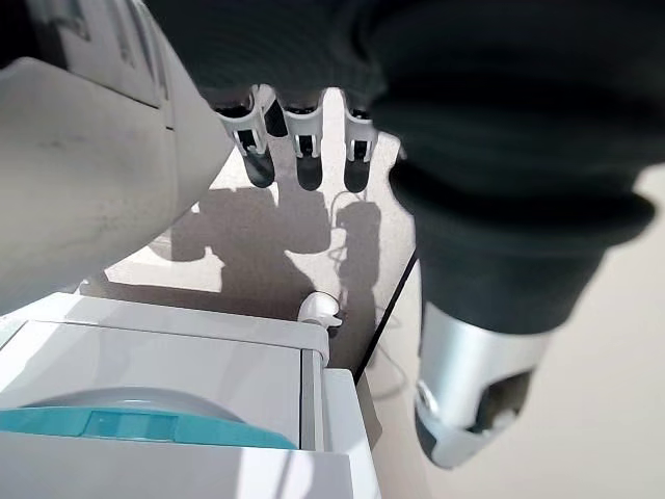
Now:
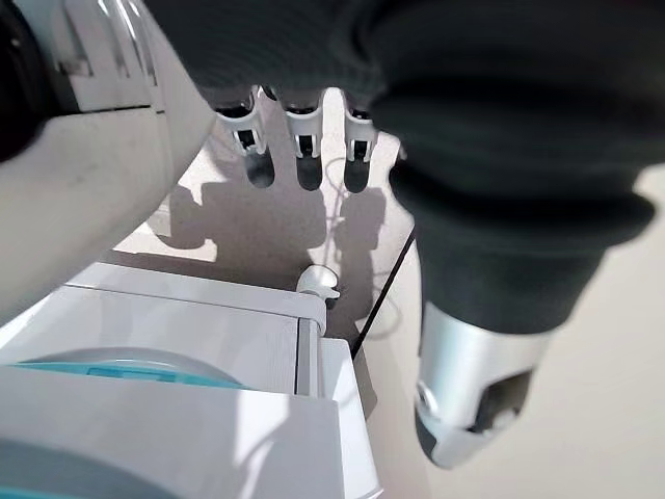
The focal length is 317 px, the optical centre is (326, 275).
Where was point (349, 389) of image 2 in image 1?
[354, 423]
